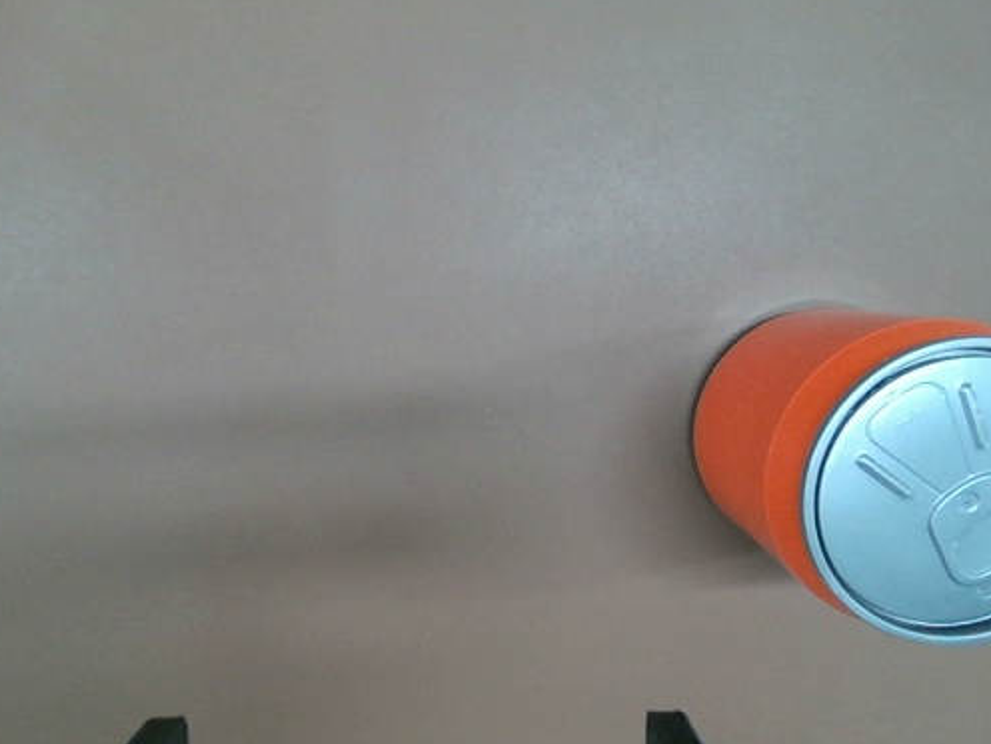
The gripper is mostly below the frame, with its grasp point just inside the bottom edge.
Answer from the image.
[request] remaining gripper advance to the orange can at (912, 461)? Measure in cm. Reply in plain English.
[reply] The approach-axis offset between the TCP and the orange can at (912, 461) is 23.5cm.
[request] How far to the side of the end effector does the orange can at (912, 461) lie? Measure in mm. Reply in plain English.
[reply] To be in line with the orange can at (912, 461), the fingertips should slide 241mm right.
